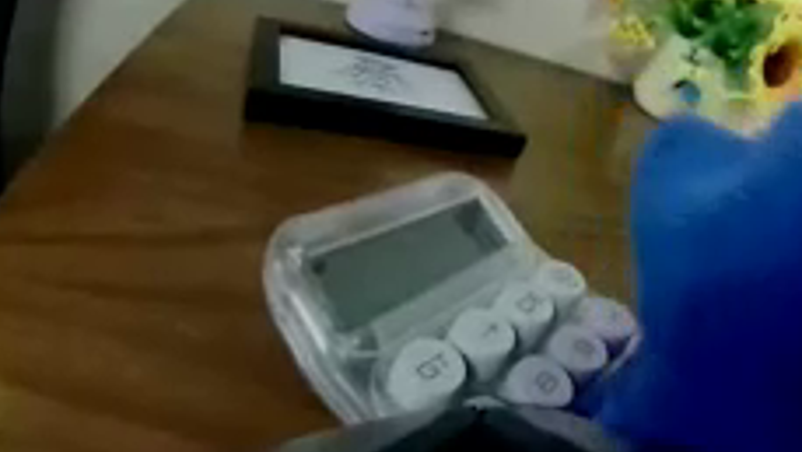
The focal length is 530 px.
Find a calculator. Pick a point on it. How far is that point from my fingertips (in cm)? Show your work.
Where the fingertips would meet: pixel (506, 396), depth ≈ 11.0 cm
Calculator: pixel (411, 299), depth ≈ 14.9 cm
Forward = object depth - fingertip depth = 14.9 - 11.0 = 3.9 cm
Right of the fingertips ≈ -2.5 cm
Down from the fingertips ≈ -1.1 cm
Total distance = sqrt(forward^2 + right^2 + down^2) = sqrt(3.9^2 + (-2.5)^2 + (-1.1)^2) = 4.8 cm
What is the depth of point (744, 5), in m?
0.435
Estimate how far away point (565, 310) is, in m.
0.144
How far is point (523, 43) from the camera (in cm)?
52.2
